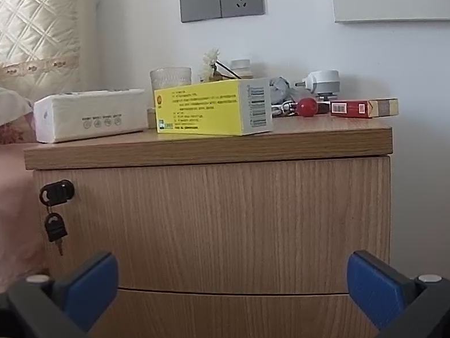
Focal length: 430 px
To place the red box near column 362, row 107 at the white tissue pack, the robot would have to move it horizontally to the left in the image.
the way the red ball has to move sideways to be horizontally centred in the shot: left.
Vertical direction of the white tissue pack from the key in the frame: up
